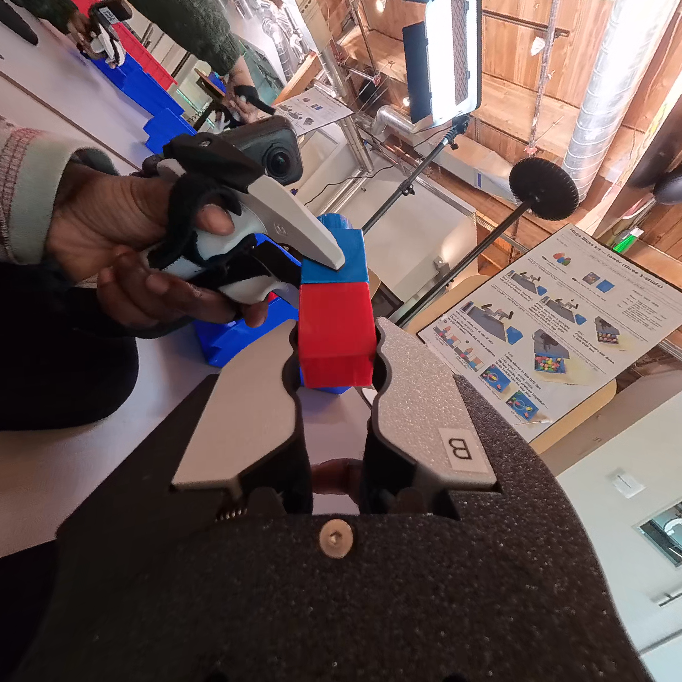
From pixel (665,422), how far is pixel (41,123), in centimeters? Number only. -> 536.0
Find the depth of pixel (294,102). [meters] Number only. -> 1.175
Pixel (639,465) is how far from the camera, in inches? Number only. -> 134.6
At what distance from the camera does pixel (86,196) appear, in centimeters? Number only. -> 15.1
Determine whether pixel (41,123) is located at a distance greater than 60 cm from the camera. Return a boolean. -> false
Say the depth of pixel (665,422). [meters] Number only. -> 3.398
